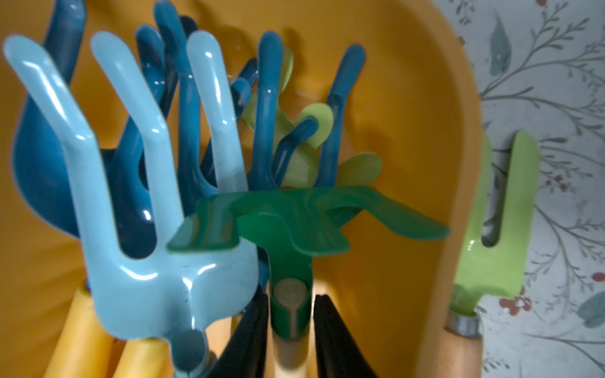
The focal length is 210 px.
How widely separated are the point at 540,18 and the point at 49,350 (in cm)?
32.0

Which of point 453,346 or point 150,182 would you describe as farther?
point 453,346

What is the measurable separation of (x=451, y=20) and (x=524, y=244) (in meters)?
0.13

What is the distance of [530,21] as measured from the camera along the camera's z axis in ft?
0.40

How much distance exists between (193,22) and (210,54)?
2.9 cm

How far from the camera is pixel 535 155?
12.3cm

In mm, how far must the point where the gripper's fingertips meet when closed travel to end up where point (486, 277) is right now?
115

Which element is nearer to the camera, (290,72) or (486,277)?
(290,72)

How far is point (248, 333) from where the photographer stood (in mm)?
69

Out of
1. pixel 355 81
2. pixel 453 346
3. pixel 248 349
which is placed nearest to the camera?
pixel 248 349

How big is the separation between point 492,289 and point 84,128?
20.8 cm

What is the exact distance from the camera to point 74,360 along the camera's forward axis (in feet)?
0.32

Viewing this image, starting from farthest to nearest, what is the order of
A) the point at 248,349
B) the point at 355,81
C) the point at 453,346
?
the point at 453,346, the point at 355,81, the point at 248,349

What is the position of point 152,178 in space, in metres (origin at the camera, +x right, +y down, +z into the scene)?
(-0.052, -0.002, 0.078)

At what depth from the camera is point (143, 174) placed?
87mm

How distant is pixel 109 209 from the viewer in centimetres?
7.5

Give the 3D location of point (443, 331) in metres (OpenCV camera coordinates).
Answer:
(0.082, 0.074, 0.115)

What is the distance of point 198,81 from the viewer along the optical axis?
0.265 ft

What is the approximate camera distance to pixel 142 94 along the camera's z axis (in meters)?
0.08

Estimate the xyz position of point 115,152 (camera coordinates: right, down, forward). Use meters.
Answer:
(-0.072, -0.013, 0.086)

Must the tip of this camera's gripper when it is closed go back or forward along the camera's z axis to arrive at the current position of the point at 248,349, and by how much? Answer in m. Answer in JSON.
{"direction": "back", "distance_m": 0.030}

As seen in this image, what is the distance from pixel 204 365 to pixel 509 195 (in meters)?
0.17

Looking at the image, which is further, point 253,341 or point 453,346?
point 453,346

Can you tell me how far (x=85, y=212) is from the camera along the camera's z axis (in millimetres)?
73

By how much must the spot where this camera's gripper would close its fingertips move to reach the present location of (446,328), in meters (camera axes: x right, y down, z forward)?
(0.082, 0.022, 0.020)

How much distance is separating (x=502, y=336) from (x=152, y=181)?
208 mm

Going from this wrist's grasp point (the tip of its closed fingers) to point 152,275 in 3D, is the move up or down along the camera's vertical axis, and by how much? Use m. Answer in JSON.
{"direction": "up", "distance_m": 0.021}
